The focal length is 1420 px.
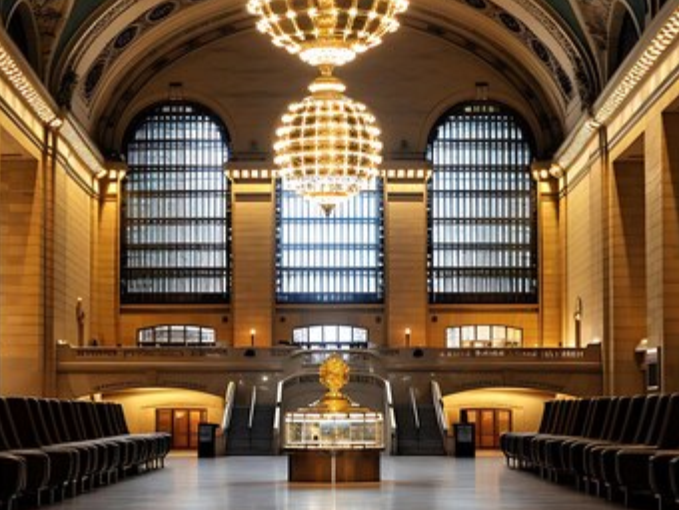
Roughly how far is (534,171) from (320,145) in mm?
20225

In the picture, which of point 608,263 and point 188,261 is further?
point 188,261

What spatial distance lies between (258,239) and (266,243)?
244 mm

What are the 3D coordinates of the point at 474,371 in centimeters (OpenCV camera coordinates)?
(316, 272, 3334)

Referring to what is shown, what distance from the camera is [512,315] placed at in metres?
38.6

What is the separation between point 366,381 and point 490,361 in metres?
2.94

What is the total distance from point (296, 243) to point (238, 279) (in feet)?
6.60

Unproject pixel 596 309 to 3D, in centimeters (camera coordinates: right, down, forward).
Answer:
(557, 117, 3092)

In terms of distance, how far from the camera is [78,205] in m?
34.5

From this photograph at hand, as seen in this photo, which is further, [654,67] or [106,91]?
[106,91]

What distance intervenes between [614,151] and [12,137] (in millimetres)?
11702

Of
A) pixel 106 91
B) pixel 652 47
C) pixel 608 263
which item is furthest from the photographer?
pixel 106 91

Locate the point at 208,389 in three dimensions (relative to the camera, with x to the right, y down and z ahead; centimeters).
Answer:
(-307, 314, 3333)

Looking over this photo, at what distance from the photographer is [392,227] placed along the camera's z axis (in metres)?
38.4

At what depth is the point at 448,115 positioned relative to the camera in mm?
38746

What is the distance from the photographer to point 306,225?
38930 mm

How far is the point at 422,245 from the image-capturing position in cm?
3842

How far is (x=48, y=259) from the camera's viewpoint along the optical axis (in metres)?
29.1

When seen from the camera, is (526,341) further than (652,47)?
Yes

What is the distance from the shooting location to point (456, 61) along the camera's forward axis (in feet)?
125

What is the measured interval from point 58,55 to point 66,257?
16.0 feet

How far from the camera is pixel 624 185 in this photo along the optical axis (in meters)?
28.8

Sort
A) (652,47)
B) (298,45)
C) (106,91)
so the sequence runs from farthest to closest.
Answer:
(106,91), (652,47), (298,45)
